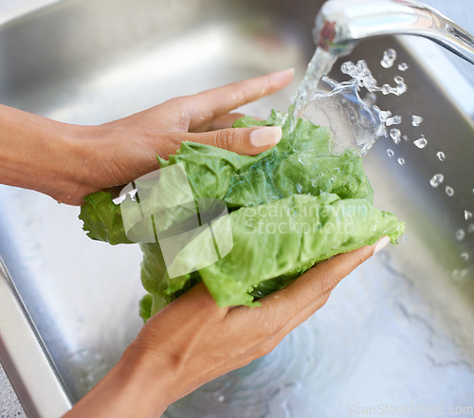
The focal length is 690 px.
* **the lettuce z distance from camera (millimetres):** 446
